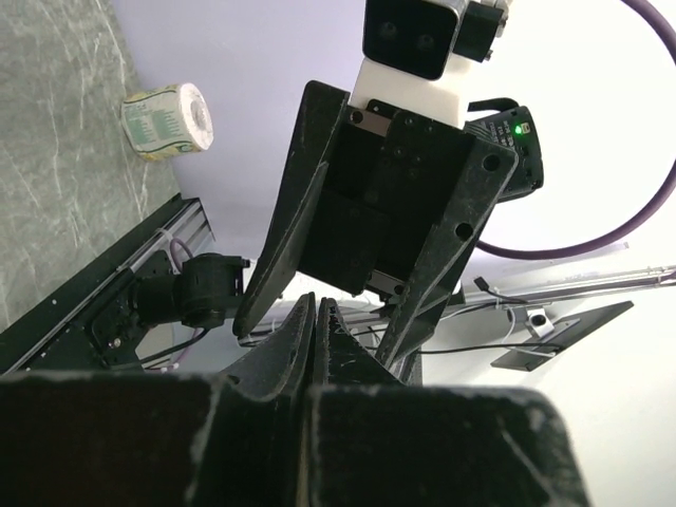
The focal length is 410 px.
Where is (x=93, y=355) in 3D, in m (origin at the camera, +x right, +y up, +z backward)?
(-0.268, -0.109, -0.451)

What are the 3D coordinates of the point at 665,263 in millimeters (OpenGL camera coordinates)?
(654, -15, -812)

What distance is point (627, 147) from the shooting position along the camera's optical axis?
71.7 centimetres

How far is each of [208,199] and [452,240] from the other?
682 millimetres

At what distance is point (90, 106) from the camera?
20.35 inches

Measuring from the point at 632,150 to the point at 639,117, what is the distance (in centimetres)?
5.6

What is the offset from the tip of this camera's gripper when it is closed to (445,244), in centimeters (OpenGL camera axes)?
(5.3, 2.3, -2.9)

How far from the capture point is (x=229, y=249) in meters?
0.836

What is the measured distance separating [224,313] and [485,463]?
50.3 centimetres

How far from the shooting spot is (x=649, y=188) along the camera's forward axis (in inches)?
29.61

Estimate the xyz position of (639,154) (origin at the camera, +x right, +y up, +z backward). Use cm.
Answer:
(53.5, 17.9, -72.2)

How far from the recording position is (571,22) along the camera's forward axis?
2.050 ft

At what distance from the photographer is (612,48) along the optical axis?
640 mm

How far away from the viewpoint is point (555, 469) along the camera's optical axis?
1.19 inches

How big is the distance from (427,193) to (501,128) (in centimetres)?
9.4

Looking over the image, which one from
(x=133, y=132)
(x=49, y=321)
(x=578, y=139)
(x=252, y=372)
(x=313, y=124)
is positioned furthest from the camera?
(x=578, y=139)

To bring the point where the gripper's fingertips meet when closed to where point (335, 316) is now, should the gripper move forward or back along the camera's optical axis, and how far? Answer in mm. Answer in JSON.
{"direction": "back", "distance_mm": 29}

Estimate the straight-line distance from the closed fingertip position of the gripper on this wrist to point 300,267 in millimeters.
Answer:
83

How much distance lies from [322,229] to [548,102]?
640mm

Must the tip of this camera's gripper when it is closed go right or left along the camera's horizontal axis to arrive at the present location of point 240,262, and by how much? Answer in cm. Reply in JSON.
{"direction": "left", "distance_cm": 11.5}

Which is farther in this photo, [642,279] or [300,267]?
[642,279]

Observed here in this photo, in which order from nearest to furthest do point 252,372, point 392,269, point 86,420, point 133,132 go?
point 86,420
point 252,372
point 392,269
point 133,132

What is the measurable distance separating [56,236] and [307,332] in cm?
43.4

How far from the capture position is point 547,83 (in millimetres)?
671

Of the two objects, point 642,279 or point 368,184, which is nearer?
point 368,184

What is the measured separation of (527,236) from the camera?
2.662ft

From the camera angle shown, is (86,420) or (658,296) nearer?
(86,420)
